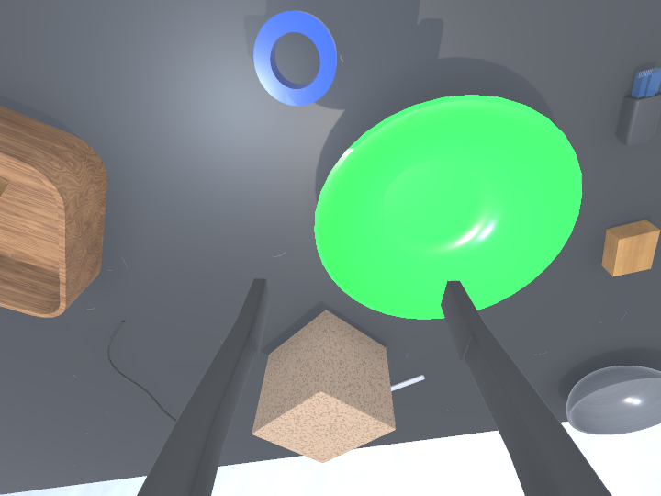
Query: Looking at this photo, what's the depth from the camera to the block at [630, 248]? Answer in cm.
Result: 28.6 cm
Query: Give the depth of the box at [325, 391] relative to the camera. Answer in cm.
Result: 29.2 cm
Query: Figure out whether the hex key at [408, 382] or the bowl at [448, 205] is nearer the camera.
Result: the bowl
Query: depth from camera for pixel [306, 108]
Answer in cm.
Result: 24.5 cm
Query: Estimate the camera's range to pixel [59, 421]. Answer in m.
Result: 0.540 m
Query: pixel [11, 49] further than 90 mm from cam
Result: yes
